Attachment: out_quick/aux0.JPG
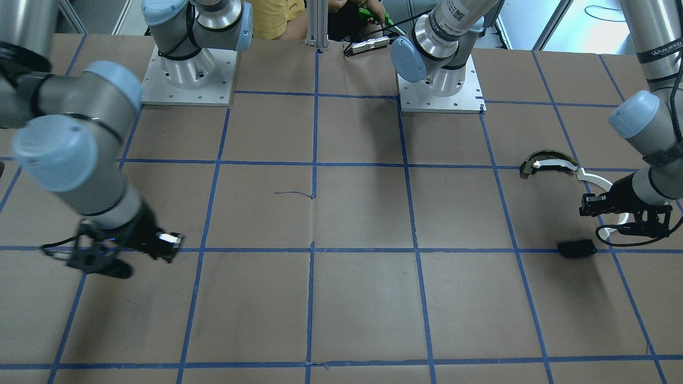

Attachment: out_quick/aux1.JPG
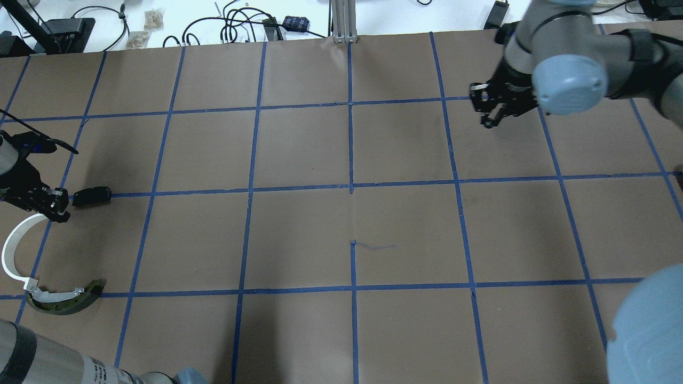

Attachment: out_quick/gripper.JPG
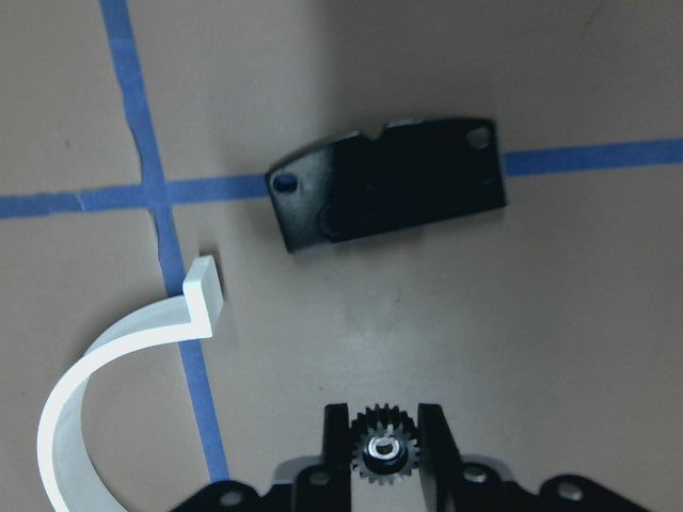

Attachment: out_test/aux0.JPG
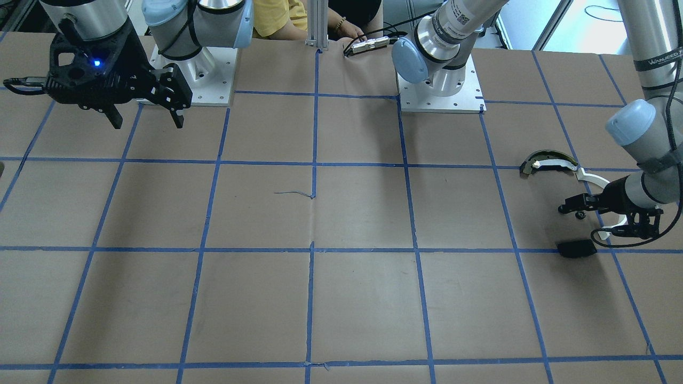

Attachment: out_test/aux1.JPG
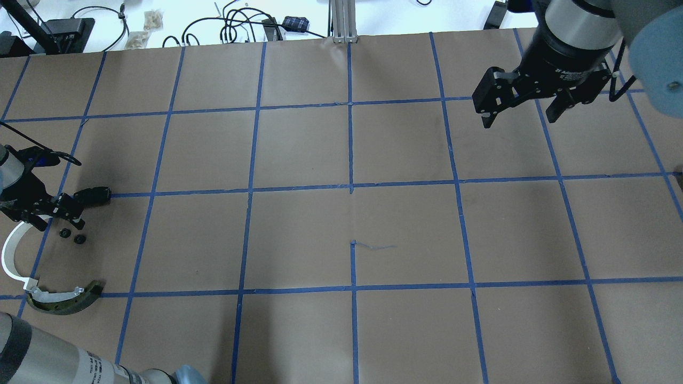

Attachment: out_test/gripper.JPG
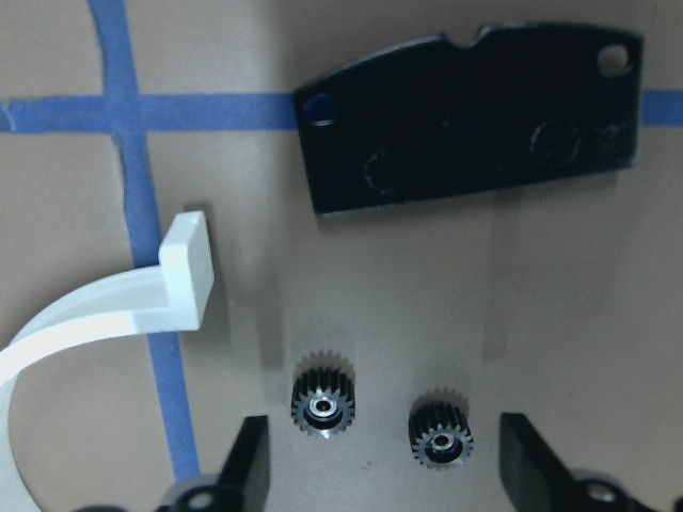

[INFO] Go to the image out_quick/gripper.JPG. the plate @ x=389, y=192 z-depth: 7.5 in
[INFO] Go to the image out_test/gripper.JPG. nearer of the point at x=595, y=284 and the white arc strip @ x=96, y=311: the white arc strip @ x=96, y=311
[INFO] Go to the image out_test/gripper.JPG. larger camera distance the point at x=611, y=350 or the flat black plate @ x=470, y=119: the point at x=611, y=350
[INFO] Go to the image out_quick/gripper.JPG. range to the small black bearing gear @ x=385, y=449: 5.3 in
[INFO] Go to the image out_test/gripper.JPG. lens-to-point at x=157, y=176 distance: 5.7 in
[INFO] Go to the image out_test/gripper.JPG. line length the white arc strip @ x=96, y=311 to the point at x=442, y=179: 4.0 in
